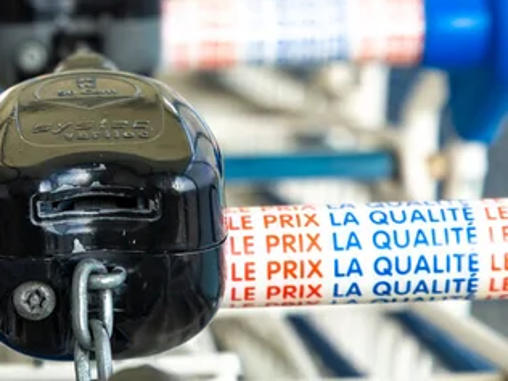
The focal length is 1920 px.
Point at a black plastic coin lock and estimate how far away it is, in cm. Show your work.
Location: (92, 208)
Endpoints: (53, 73), (137, 356)
Size in the image = √((137 - 53)² + (356 - 73)²) = 295 px
Real size ≈ 7.5 cm
Depth = focal length · real size / size in the image = 1920 · 7.5 / 295 = 48.8 cm
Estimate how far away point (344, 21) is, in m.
0.666
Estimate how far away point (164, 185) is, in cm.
47.8
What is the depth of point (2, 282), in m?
0.488
